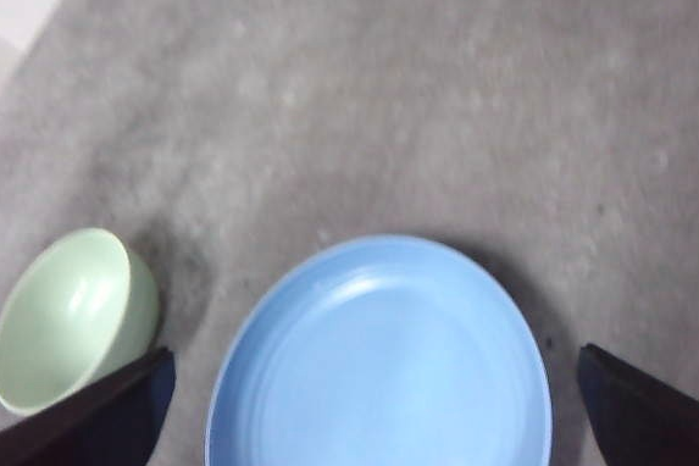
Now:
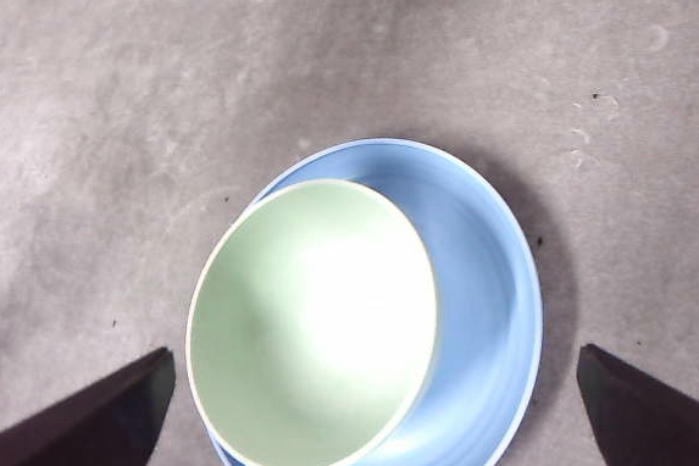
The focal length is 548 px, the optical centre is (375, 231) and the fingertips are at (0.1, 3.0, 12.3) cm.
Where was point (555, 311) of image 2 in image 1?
[564, 415]
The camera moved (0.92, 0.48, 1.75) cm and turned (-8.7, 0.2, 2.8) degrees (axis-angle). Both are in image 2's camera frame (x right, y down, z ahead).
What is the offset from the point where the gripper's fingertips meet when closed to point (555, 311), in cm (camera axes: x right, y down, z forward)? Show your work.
In image 1: (564, 415)
Lens distortion: small
Corrected for the turn = (564, 415) rotated by (8.7, -0.2, -2.8) degrees = (561, 317)
Disparity in x = 561 - 555 = 6 px, too small to triangulate
Estimated depth ≈ 26.6 cm
Right of the camera = (x - centre x) * depth / focal length = (555 - 375) * 26.6 / 548 = 8.7 cm
Down from the camera = (y - centre y) * depth / focal length = (311 - 231) * 26.6 / 548 = 3.9 cm
From the fingertips = (right, down, depth) - fingertips = (8.7, 3.9, 26.6) - (0.1, 3.0, 12.3) = (8.6, 0.9, 14.3) cm
Between the fingers? no
